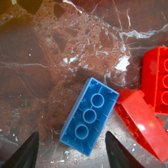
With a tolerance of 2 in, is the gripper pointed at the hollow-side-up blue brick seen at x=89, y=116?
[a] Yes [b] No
a
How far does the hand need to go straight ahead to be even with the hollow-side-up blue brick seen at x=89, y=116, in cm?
0.7 cm.
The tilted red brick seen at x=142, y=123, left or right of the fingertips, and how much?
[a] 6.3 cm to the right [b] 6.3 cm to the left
a
